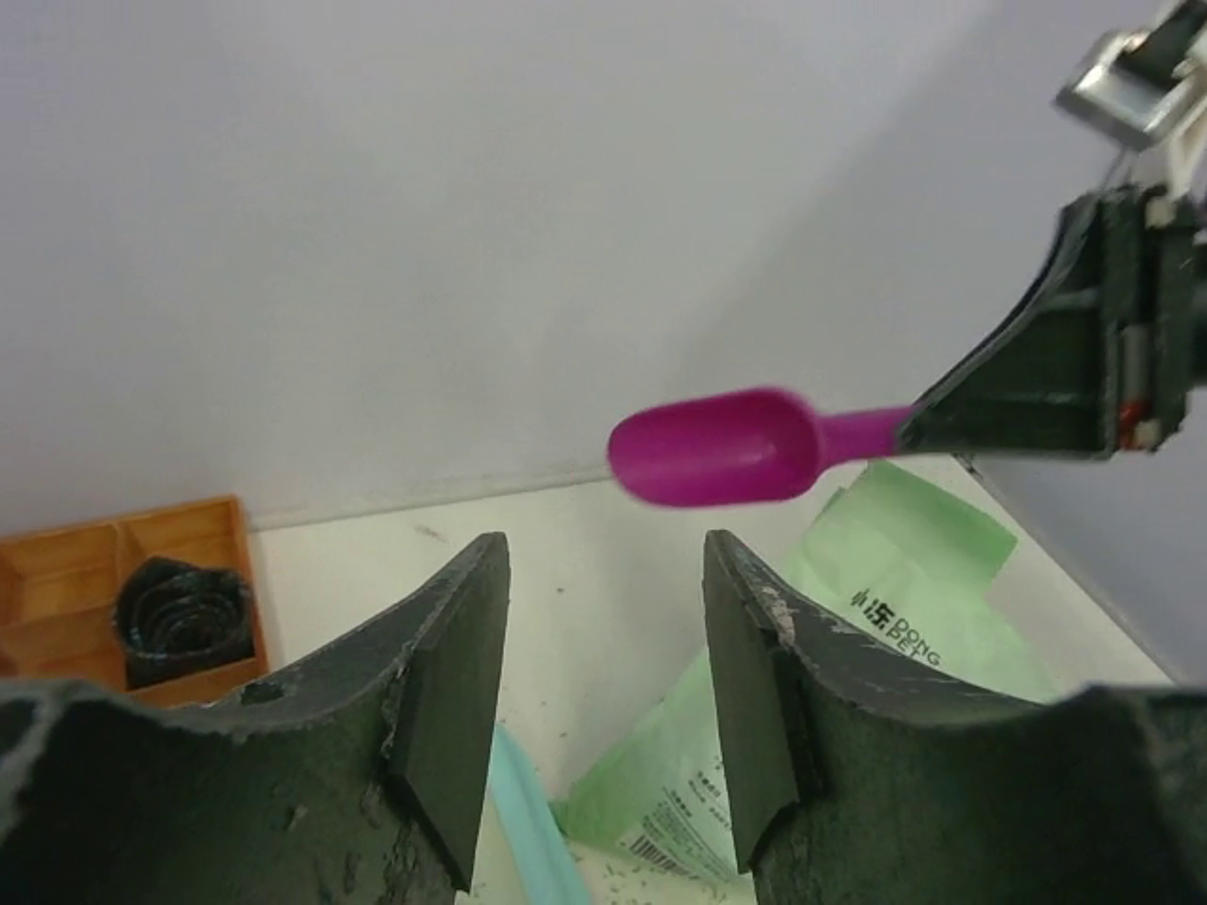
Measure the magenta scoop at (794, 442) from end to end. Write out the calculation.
Physical size ≈ 14.9 cm
Opposite edges: (610, 456), (894, 435)
Size in the image = √((894 − 610)² + (456 − 435)²) = 285 px
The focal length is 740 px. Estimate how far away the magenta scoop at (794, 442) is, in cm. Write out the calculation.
Depth = focal length × physical size ÷ size in the image = 740 × 14.9 ÷ 285 = 38.7 cm
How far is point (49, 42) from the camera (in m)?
0.395
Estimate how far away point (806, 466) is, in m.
0.351
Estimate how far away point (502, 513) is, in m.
0.728
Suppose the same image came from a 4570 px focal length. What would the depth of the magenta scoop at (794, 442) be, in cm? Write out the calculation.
Depth = focal length × physical size ÷ size in the image = 4570 × 14.9 ÷ 285 = 238.9 cm
